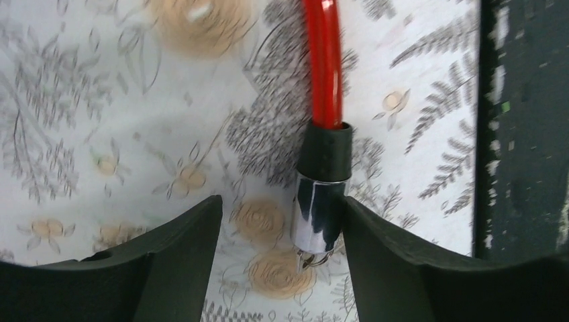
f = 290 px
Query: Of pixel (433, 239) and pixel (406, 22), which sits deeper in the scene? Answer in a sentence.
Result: It's pixel (433, 239).
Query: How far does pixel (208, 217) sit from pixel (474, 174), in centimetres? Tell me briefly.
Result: Around 13.4 cm, point to point.
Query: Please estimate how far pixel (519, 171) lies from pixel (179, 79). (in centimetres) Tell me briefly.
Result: About 17.3 cm apart.
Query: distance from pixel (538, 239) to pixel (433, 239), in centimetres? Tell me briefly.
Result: About 6.2 cm, straight-line.
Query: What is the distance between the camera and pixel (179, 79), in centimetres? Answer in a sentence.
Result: It's roughly 12.4 cm from the lens.
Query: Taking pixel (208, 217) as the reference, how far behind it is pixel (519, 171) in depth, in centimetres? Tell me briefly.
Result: 2.4 cm, approximately.
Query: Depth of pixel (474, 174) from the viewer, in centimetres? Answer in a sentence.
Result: It's about 14.8 cm away.
